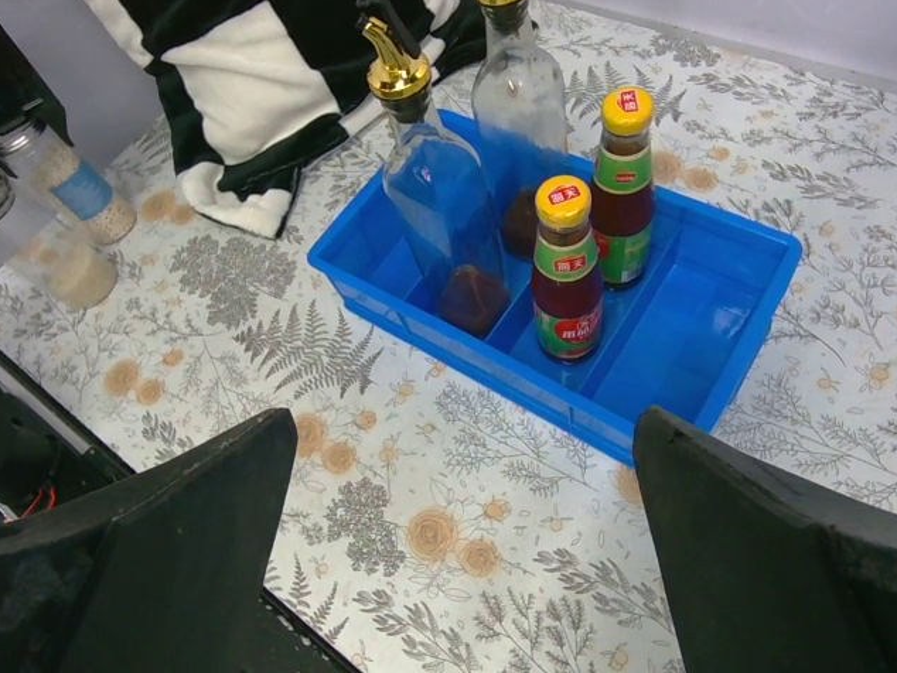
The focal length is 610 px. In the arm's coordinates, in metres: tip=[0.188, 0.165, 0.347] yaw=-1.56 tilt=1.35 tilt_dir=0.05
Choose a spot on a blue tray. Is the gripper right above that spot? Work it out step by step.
Blue tray: pixel (708, 320)
Where the gripper would land: (551, 575)
Error right in the picture ≈ 0.145 m
Error up in the picture ≈ 0.199 m
Picture right, in the arm's axes = (cos(yaw), sin(yaw)) = (cos(-1.56), sin(-1.56)) = (0.011, -1.000)
Picture up, in the arm's axes = (-sin(yaw), cos(yaw)) = (1.000, 0.011)
Move = error right · picture right + error up · picture up = 0.145 · (0.011, -1.000) + 0.199 · (1.000, 0.011) = (0.201, -0.143) m
New position = tip + move = (0.188, 0.165) + (0.201, -0.143) = (0.389, 0.022) m
Length of the move = √(0.201² + (-0.143)²) = 0.247 m
Lined up (within 0.02 m)? 0.247 ≥ 0.02, so no
